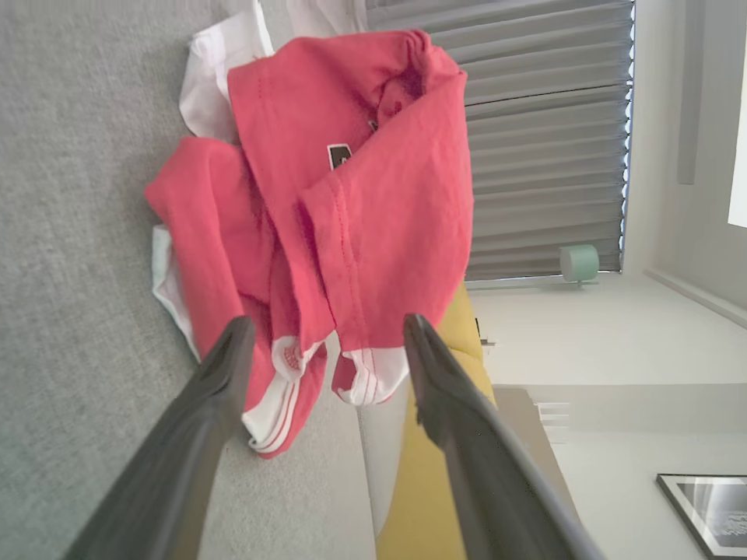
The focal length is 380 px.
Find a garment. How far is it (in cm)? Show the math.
Location: (317, 215)
Edges: (183, 297), (468, 155)
Size in the image = sqrt((468 - 183)**2 + (297 - 155)**2) = 318 px
Real size ~ 13.4 cm
Distance = focal length * real size / size in the image = 380 * 13.4 / 318 = 16.0 cm
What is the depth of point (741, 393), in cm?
166.0
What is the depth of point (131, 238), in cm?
14.8
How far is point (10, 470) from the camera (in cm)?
10.6
